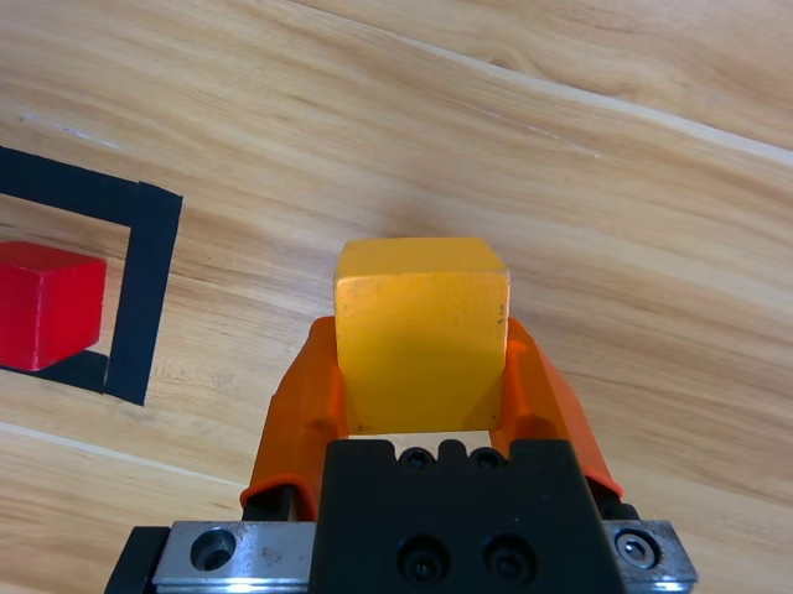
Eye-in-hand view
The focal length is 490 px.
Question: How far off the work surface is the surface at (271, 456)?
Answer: about 0.13 meters

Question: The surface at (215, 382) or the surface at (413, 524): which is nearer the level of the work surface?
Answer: the surface at (215, 382)

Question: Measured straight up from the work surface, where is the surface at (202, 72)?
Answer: about 0.00 meters

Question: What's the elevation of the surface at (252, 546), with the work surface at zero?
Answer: about 0.15 meters

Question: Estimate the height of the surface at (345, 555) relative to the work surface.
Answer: about 0.16 meters

